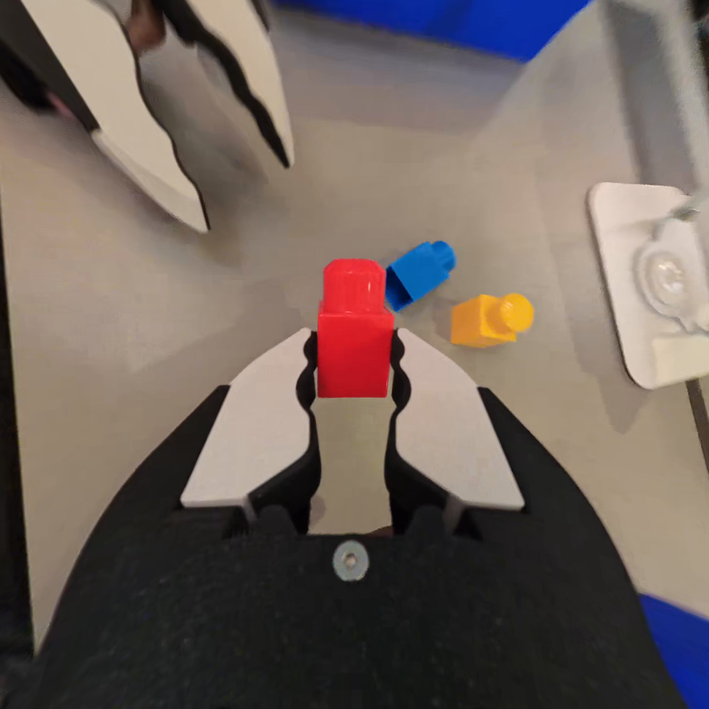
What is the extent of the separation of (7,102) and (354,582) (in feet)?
1.008

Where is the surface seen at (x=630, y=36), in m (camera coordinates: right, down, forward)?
(0.348, -0.401, 0.375)

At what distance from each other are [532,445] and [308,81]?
0.989 feet

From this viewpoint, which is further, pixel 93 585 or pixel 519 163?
pixel 519 163

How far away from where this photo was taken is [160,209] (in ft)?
0.645

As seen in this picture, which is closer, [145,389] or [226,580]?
[226,580]

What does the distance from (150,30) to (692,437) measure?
56.8 centimetres

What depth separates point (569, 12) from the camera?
0.265 metres

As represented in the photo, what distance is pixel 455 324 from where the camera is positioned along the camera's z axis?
24.7 centimetres

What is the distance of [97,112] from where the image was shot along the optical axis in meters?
0.118

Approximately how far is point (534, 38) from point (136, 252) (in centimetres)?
40.6

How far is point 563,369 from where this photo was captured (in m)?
0.284

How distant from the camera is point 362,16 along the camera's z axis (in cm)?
24.9

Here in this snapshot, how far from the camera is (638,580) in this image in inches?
10.96

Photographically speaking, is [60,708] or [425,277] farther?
[425,277]

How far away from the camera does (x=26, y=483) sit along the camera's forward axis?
0.528 ft

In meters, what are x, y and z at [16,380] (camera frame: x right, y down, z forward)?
(-0.187, 0.014, 0.165)

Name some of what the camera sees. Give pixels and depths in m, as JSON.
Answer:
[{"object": "white tray", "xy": [629, 291], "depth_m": 0.318}, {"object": "red block", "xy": [353, 345], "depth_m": 0.125}]
